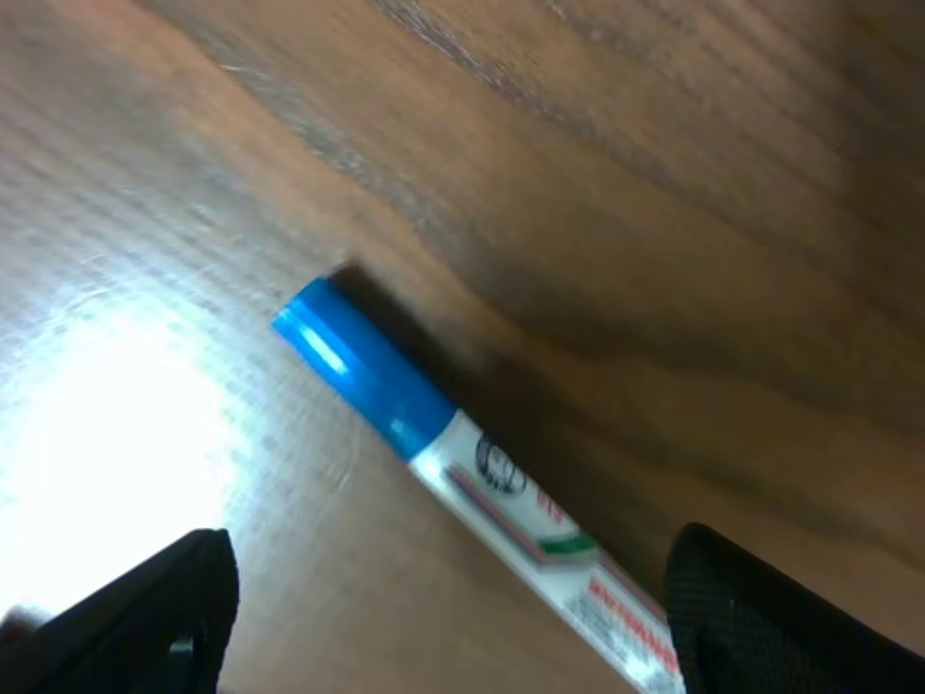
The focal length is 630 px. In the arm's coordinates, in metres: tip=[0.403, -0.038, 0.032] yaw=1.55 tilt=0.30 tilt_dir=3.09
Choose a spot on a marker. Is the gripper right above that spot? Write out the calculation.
Marker: pixel (482, 488)
Spot straight below the gripper: (443, 503)
Gap right in the image: about 0.008 m
Gap up in the image: about 0.003 m
Image right, in the arm's axes = (cos(yaw), sin(yaw)) = (cos(1.55), sin(1.55)) = (0.021, 1.000)
Image up, in the arm's axes = (-sin(yaw), cos(yaw)) = (-1.000, 0.021)
Move = gap right * image right + gap up * image up = 0.008 * (0.021, 1.000) + 0.003 * (-1.000, 0.021) = (-0.003, 0.008) m
Goal = tip + move = (0.403, -0.038) + (-0.003, 0.008) = (0.400, -0.030) m
Length of the move = sqrt((-0.003)^2 + 0.008^2) = 0.009 m
Lined up (within 0.02 m)? 0.009 < 0.02, so yes
